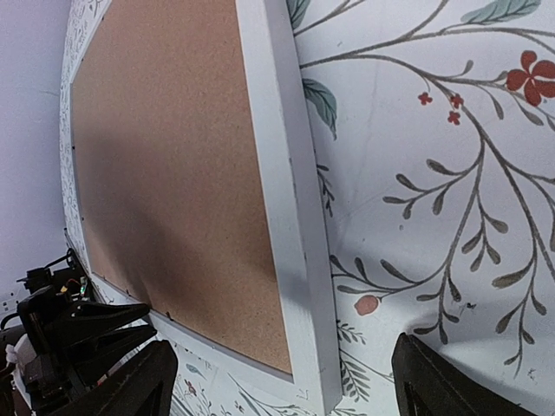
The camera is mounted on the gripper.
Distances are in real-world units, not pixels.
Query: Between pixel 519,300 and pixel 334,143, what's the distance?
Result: Close to 8.2 centimetres.
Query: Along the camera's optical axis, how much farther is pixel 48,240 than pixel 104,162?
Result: Close to 38.7 centimetres.
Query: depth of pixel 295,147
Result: Around 9.9 centimetres.
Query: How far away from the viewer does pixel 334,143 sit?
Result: 10.2 centimetres.
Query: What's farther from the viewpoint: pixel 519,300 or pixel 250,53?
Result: Pixel 250,53 is further.
